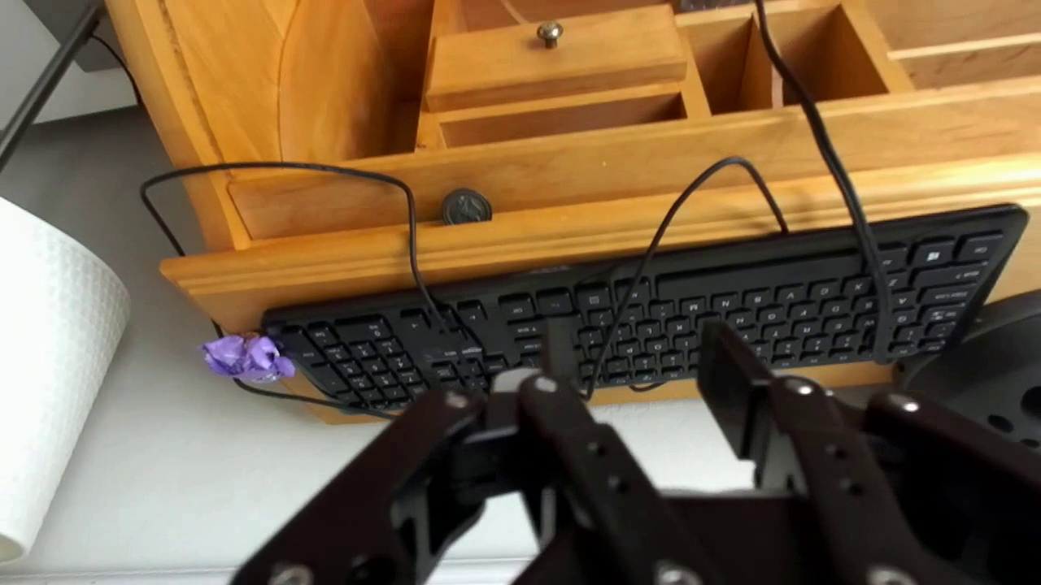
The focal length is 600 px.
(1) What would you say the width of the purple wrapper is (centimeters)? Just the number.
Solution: 3.0
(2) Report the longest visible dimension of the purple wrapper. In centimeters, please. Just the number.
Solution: 6.2
